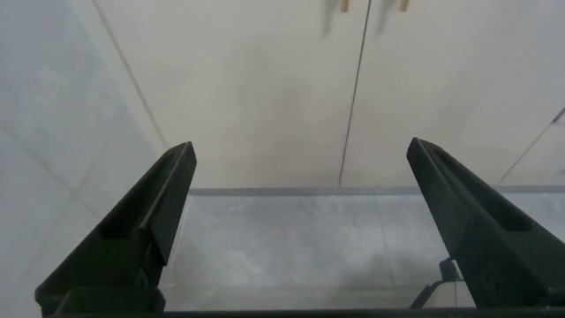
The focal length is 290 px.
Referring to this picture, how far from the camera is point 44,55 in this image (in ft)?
1.19

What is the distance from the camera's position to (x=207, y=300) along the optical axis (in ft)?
2.12

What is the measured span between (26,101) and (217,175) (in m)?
0.39

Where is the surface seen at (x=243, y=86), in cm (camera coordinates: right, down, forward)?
(-6.7, -13.2, 51.0)

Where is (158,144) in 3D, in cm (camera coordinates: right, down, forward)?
(-25.8, -3.5, 60.7)

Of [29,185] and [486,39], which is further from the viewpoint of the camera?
[486,39]

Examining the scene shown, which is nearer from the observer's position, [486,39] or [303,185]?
[486,39]

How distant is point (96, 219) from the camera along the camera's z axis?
454 millimetres

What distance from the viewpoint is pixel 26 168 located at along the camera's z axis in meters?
0.34

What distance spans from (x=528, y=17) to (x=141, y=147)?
693 millimetres

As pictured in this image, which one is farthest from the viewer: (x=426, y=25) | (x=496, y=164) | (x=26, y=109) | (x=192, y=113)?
(x=496, y=164)

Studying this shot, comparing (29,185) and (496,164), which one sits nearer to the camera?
(29,185)

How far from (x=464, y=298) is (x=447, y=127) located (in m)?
0.32

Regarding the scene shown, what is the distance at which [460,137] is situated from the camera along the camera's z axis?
61.3 centimetres

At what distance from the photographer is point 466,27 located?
1.440 ft

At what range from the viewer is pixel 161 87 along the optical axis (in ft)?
1.67

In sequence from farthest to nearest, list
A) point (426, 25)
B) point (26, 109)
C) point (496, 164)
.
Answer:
point (496, 164), point (426, 25), point (26, 109)

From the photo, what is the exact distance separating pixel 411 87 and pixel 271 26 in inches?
10.71

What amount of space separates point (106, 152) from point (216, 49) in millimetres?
249

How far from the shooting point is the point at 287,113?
1.830 feet

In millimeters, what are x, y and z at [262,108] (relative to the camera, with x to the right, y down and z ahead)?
(-35, -100, 547)

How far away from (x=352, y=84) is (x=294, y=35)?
0.451 feet

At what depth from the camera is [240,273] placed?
0.69 metres
